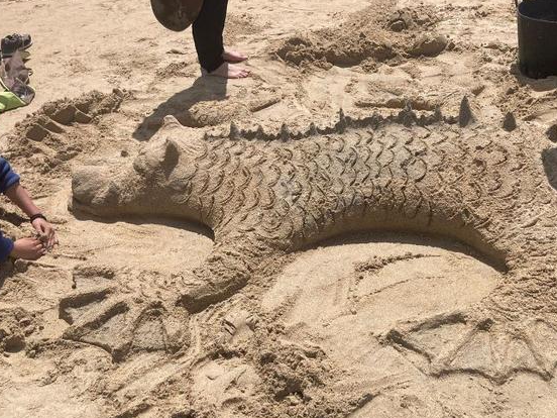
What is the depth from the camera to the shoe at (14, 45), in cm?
591.4
